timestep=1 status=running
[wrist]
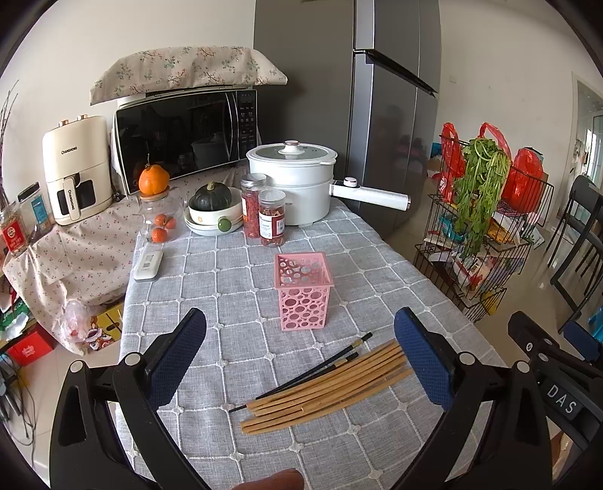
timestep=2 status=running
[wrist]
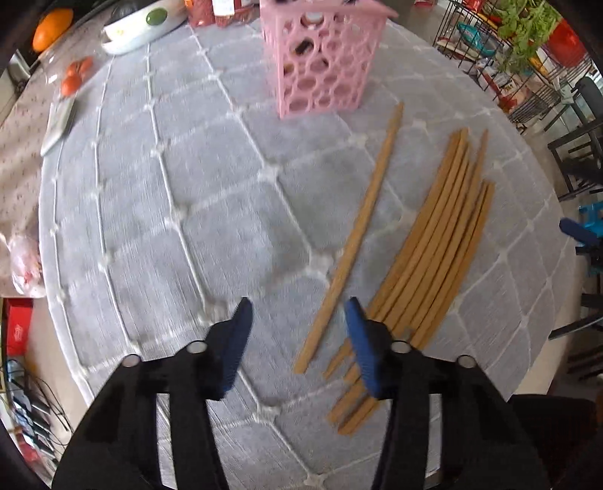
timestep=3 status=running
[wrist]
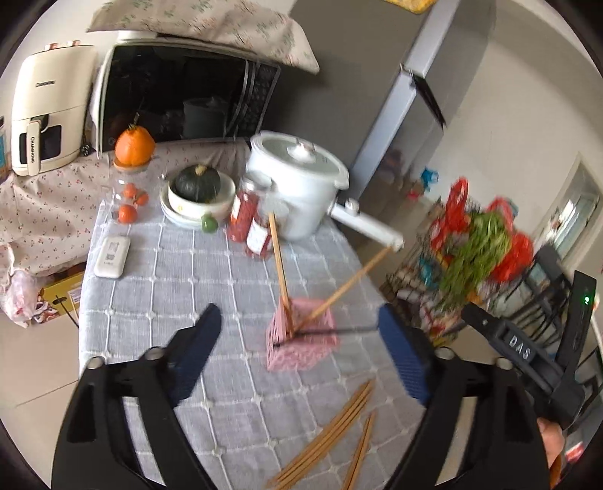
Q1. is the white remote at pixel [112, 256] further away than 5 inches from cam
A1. Yes.

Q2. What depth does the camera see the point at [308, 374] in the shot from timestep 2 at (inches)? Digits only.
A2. 4.8

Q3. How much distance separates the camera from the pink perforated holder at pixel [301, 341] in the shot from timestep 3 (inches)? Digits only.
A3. 10.5

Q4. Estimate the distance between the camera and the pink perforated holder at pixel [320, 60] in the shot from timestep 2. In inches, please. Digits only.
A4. 4.5

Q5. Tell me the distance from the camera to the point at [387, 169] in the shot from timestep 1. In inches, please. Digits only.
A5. 32.1

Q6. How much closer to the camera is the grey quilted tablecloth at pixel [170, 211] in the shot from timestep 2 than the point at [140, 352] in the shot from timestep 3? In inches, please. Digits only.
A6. 4.1

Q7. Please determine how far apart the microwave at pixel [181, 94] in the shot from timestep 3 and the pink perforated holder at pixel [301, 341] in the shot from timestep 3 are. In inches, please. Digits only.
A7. 21.5

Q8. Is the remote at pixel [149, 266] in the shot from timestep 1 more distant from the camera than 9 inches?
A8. Yes.

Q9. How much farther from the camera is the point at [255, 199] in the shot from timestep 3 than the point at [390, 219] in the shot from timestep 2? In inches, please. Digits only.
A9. 10.5

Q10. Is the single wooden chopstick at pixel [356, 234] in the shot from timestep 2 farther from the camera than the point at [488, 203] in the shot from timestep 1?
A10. No.

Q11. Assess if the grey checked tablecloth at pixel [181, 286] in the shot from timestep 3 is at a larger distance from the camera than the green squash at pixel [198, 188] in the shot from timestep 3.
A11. No.

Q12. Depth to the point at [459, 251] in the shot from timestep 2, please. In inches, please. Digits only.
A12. 5.6

